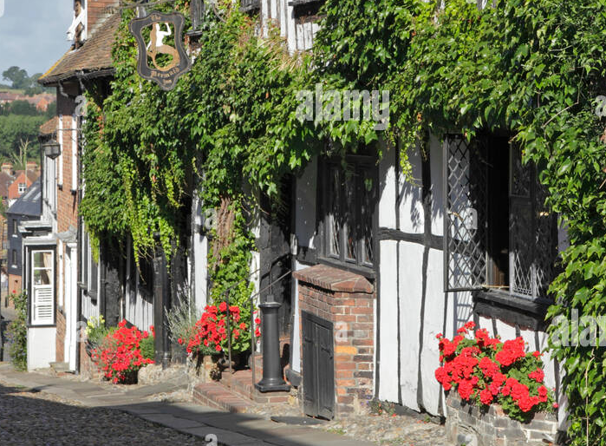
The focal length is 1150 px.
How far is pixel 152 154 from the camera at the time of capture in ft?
63.5

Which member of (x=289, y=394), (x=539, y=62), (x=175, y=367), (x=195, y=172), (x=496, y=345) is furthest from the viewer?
(x=175, y=367)

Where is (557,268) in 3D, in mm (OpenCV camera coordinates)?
(2093, 374, 9408)

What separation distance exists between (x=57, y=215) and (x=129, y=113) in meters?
12.7

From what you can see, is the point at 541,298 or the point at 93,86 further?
the point at 93,86

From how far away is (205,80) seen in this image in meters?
16.2

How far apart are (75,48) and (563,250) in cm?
2218

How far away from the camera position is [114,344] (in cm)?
2191

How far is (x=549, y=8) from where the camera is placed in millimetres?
8203

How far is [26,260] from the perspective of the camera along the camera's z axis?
118 feet

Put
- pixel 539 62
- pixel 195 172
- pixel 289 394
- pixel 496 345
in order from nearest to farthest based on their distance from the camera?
pixel 539 62 → pixel 496 345 → pixel 289 394 → pixel 195 172

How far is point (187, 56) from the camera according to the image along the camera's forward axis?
16.8m

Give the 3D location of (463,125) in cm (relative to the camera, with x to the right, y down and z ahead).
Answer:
(144, -88, 1025)

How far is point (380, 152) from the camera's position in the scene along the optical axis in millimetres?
12502

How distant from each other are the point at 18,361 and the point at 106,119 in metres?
14.1

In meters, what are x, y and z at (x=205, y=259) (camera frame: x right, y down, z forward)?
(-1.50, 0.56, 17.87)

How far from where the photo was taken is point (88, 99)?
2435 cm

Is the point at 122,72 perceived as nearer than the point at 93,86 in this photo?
Yes

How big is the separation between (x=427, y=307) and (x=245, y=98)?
4.54 m

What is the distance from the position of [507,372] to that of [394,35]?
3.45m

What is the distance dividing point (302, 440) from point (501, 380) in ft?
9.32

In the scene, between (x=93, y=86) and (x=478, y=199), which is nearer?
(x=478, y=199)

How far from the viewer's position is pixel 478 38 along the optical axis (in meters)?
9.78
